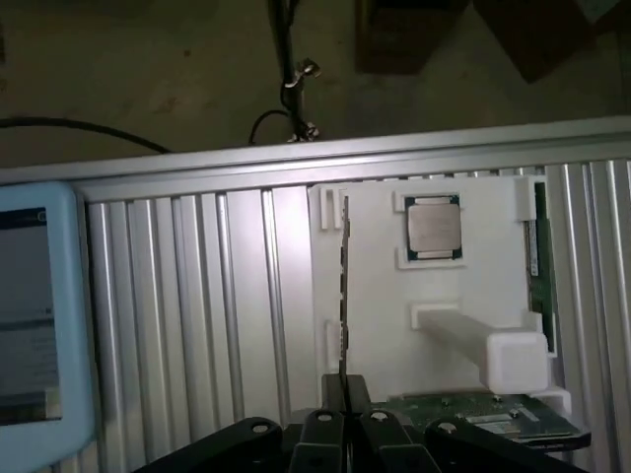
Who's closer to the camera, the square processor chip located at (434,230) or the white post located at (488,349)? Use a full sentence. Checking the square processor chip located at (434,230) against the white post located at (488,349), the one with less depth is the white post.
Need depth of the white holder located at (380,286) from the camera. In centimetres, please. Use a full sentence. The white holder located at (380,286) sits 32.6 centimetres from the camera.
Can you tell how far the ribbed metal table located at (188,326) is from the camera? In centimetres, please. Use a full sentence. From the lens, the ribbed metal table located at (188,326) is about 33.2 centimetres away.
